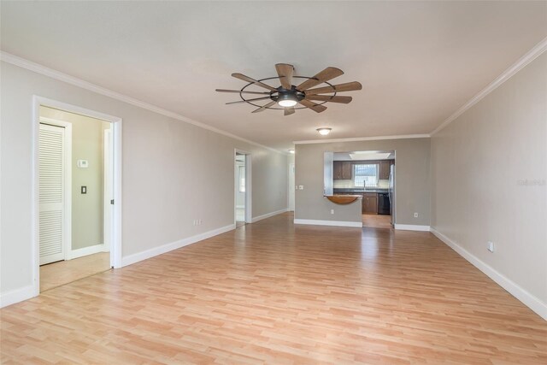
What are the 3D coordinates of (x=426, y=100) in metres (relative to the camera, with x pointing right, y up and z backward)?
(2.27, 1.22, -3.94)

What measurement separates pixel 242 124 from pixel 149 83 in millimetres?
2400

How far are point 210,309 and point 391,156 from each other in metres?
9.22

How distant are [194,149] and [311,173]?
3.73 m

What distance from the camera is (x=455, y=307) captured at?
2.59m

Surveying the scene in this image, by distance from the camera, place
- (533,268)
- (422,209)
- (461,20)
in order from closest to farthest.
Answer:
1. (461,20)
2. (533,268)
3. (422,209)

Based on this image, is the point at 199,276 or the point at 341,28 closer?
the point at 341,28

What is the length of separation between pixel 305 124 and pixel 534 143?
361 cm

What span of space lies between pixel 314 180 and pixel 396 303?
5.30 metres

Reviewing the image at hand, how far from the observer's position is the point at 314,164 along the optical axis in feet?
25.8

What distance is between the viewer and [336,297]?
283 centimetres

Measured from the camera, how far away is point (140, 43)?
7.61ft

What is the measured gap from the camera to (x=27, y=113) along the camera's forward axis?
2.74m

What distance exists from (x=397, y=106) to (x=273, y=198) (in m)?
6.01

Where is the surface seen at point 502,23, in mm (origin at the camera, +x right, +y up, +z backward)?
(1741, 1206, -2010)

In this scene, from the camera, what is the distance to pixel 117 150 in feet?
12.3

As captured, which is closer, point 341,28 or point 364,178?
point 341,28

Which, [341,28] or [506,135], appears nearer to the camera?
[341,28]

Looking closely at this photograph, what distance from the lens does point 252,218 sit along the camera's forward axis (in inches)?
317

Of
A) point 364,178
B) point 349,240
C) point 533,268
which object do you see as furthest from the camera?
point 364,178

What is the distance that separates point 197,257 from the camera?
4.32 metres

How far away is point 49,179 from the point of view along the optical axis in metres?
4.05

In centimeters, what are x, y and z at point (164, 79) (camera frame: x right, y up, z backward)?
(-130, 123, -317)
